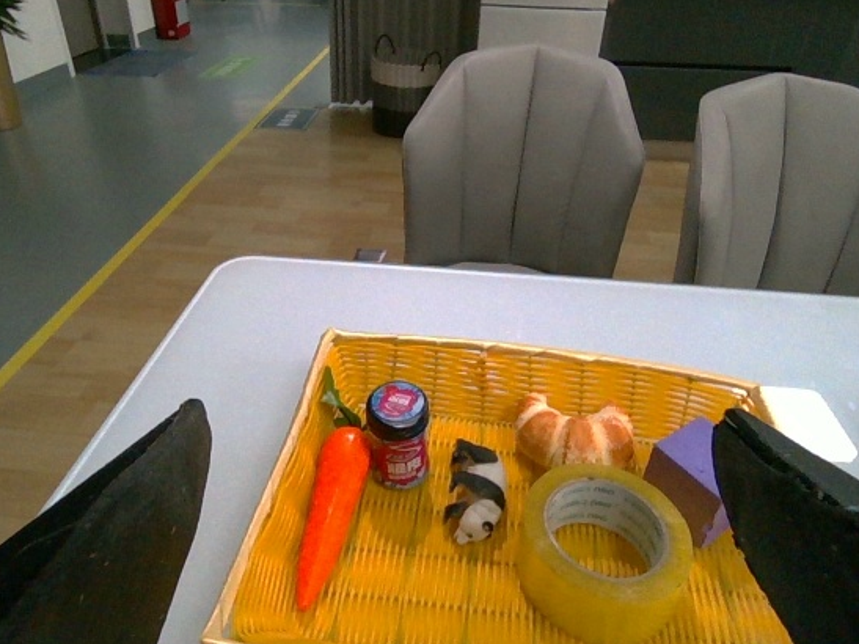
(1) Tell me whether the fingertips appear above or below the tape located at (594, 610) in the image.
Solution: In the image, the fingertips are above the tape located at (594, 610).
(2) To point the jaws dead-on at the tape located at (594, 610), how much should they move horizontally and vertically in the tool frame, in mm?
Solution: It's 111 millimetres right and 287 millimetres down in the gripper's frame.
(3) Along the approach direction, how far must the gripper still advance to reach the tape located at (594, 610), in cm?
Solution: 15.4 centimetres forward.
